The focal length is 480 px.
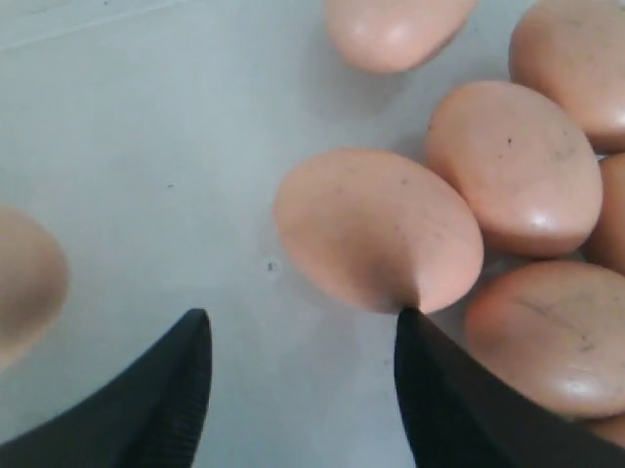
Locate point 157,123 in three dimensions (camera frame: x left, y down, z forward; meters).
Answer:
(0.050, -0.030, 0.157)

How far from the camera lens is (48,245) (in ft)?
0.458

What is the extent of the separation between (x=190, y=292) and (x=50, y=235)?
0.144 ft

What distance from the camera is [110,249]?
0.477ft

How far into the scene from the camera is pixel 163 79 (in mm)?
160

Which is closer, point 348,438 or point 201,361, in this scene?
point 201,361

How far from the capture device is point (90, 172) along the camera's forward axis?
0.149 m

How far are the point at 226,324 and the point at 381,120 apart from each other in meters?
0.088

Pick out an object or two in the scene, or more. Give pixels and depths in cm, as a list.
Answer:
- brown egg (376, 229): 11.6 cm

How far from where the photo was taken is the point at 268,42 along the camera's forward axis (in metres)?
0.170

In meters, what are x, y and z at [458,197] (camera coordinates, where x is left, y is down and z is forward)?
(-0.039, -0.005, 0.127)

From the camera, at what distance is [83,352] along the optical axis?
0.137m

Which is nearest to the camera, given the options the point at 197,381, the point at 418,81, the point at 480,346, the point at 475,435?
the point at 475,435

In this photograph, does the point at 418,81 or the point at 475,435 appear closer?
the point at 475,435

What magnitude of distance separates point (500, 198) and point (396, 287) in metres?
0.037

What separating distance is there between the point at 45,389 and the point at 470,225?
0.403 ft

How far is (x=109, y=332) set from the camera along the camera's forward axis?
5.51 inches

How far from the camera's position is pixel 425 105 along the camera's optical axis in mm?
177
